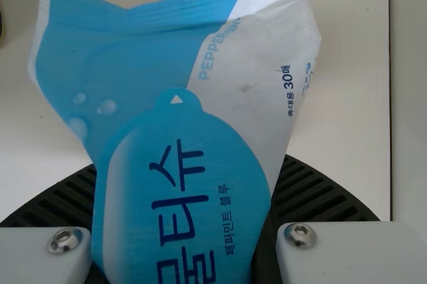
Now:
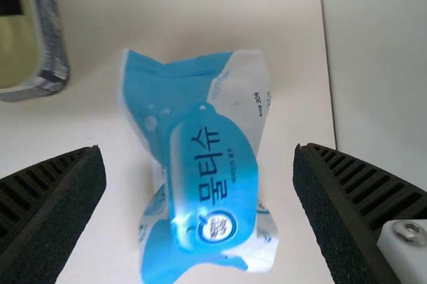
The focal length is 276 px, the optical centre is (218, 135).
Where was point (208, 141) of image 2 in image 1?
[182, 171]
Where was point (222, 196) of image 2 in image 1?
[206, 281]
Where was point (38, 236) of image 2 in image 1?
on the gripper
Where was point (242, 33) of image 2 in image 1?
out of view
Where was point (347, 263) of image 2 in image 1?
on the gripper
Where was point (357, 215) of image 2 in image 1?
on the gripper
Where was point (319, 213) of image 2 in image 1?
on the gripper
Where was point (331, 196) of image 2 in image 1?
on the gripper
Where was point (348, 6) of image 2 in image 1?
out of view
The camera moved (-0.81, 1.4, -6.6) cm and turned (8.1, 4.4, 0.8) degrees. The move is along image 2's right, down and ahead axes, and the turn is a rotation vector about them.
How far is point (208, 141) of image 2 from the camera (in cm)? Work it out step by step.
Same point in image 1: (182, 171)
Lens distortion: small
With the camera's turn undone = (182, 171) rotated by (-8.1, -4.4, -0.8) degrees = (160, 213)
Disparity in y = 213 - 141 = 72 px
Pixels from centre = 213 - 135 = 78 px
Depth = (focal length * move down - pixels from centre * move ahead) / disparity = (276 * 1.4 - 78 * (-6.6)) / 72 = (386.4 - (-514.8)) / 72 = 901.2 / 72 = 12.5 cm
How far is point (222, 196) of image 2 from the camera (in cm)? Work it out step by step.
Same point in image 1: (206, 281)
Lens distortion: small
With the camera's turn undone = (206, 281) rotated by (-8.1, -4.4, -0.8) degrees = (185, 337)
Disparity in y = 337 - 196 = 141 px
Pixels from centre = 337 - 135 = 202 px
Depth = (focal length * move down - pixels from centre * move ahead) / disparity = (276 * 1.4 - 202 * (-6.6)) / 141 = (386.4 - (-1333.2)) / 141 = 1719.6 / 141 = 12.2 cm
